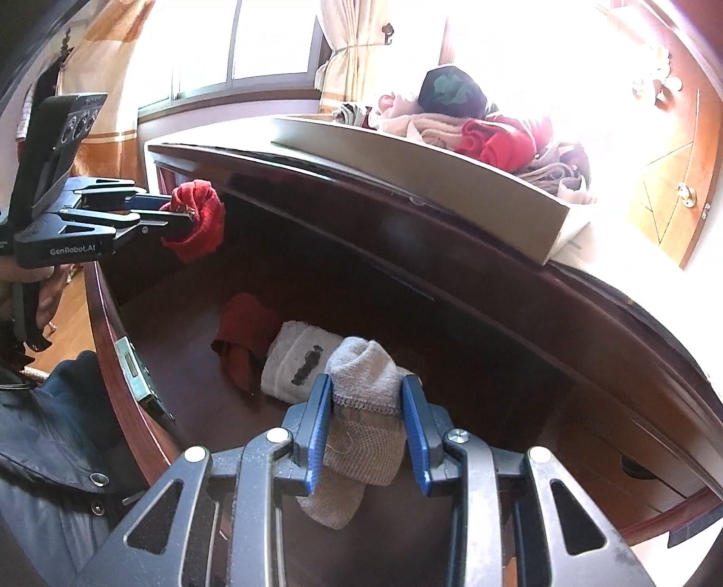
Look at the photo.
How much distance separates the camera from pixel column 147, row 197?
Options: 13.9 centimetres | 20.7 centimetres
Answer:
20.7 centimetres
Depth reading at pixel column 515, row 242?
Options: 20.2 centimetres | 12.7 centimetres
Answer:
12.7 centimetres
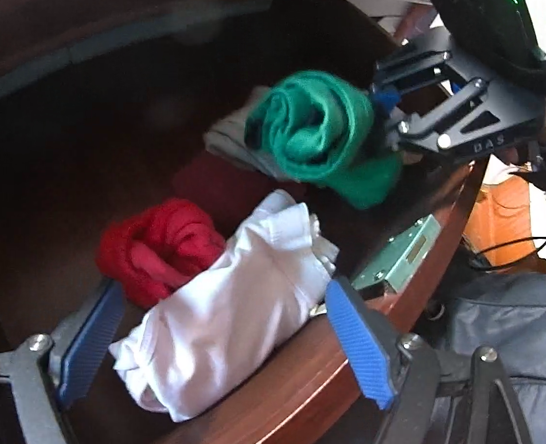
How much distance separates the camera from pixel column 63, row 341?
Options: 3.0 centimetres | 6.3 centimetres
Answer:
6.3 centimetres
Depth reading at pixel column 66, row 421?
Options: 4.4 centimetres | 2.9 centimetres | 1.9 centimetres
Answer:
4.4 centimetres
